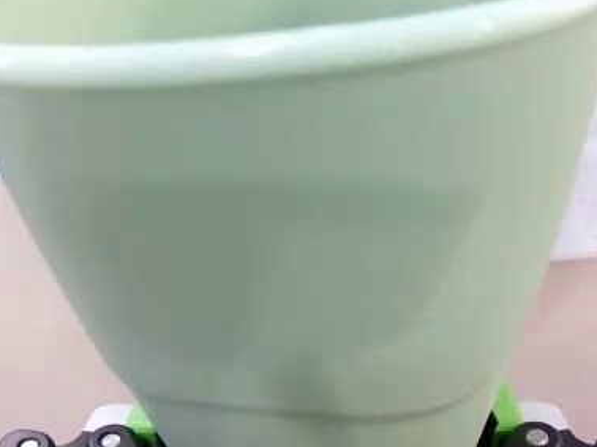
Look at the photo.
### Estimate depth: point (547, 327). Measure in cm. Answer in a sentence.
In this image, the depth of point (547, 327) is roughly 24.6 centimeters.

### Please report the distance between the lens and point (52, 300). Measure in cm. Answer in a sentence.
Point (52, 300) lies at roughly 31.2 centimeters from the camera.

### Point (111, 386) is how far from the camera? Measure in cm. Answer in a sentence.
From where the picture was taken, point (111, 386) is about 25.6 centimeters away.

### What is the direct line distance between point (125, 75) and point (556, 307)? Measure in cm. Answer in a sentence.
The estimated distance from point (556, 307) to point (125, 75) is 25.7 centimeters.

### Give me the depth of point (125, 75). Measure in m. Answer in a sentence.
Seen from the camera, point (125, 75) lies at a depth of 0.044 meters.

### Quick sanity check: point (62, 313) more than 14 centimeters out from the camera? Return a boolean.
true

